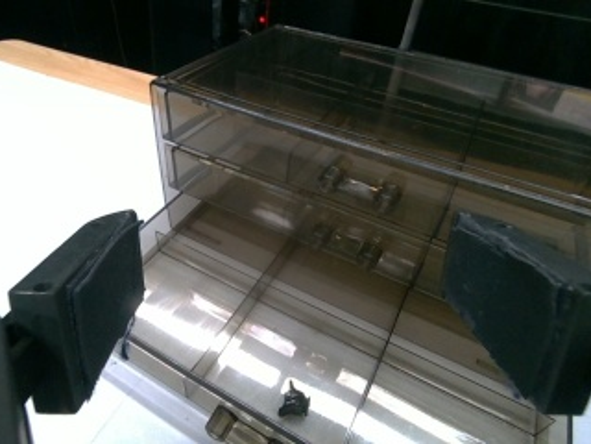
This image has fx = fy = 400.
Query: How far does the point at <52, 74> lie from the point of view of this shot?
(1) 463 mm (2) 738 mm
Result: 1
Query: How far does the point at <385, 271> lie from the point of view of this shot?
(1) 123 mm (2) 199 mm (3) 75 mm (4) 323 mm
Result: 2
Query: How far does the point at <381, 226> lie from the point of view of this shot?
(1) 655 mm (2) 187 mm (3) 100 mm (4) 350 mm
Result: 2
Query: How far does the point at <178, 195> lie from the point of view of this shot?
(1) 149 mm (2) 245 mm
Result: 2
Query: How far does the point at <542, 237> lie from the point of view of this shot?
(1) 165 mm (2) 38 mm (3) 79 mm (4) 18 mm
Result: 1
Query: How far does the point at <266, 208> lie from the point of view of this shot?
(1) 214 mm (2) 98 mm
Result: 1
